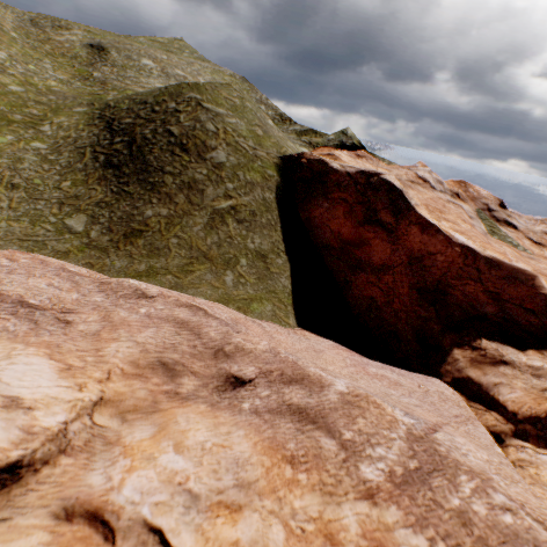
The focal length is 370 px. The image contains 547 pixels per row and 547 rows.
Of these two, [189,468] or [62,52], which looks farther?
[62,52]

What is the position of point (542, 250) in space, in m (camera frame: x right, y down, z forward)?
(27.00, -2.24, 34.83)

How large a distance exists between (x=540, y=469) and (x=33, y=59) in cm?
6041

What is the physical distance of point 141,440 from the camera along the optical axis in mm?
12663

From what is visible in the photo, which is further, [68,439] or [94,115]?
[94,115]

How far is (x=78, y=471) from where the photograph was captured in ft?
38.5

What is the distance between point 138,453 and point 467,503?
34.4ft

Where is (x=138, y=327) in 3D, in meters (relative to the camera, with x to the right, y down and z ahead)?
(-5.78, 2.40, 16.67)

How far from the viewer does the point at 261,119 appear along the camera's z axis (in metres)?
34.2

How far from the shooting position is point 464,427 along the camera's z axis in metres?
16.2

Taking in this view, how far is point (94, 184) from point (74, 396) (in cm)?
1729

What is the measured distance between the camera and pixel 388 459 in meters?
11.7

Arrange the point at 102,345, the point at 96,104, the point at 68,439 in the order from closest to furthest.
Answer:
1. the point at 68,439
2. the point at 102,345
3. the point at 96,104

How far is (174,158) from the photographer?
28.1m

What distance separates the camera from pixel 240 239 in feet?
85.0

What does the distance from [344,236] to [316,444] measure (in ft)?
57.5

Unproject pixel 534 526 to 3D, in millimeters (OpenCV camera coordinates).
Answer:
(7669, 7424, 9804)

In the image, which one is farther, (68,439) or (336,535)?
(68,439)

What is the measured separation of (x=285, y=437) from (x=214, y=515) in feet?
10.6

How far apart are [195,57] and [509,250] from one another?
7370 centimetres

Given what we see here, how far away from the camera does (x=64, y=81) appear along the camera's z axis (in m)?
44.0

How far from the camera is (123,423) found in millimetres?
13258

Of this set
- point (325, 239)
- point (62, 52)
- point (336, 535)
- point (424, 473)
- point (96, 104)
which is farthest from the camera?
point (62, 52)
